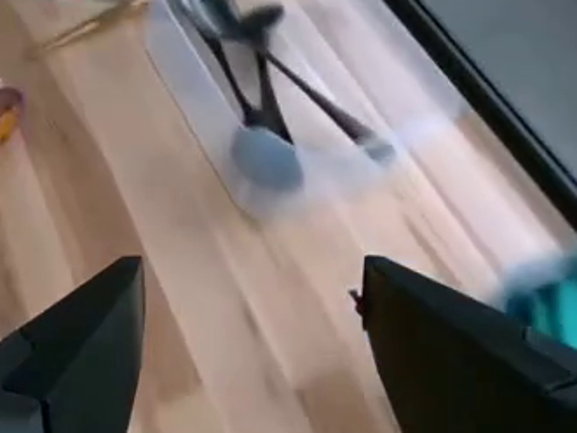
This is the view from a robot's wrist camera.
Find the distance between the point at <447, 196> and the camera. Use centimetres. Around 43.3 cm.
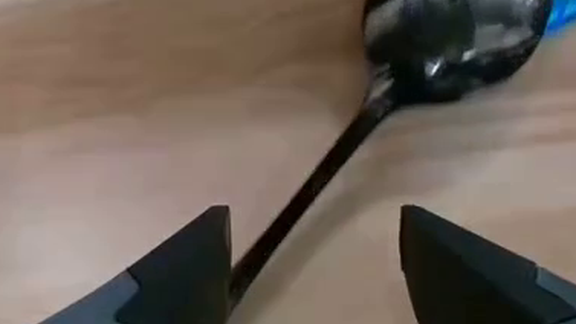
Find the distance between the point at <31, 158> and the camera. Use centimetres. Around 13.7 cm.
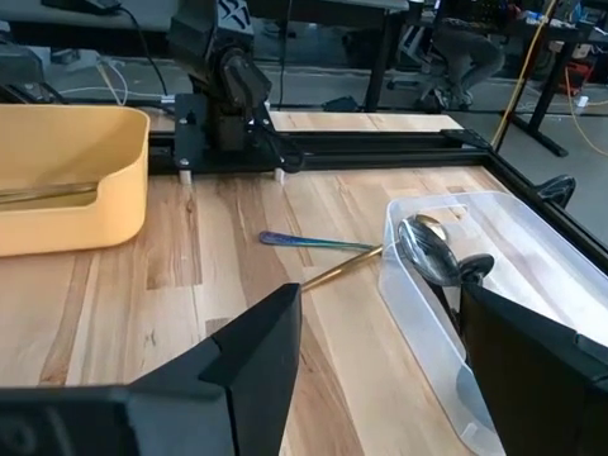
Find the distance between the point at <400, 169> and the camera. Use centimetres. Around 55.4 cm.
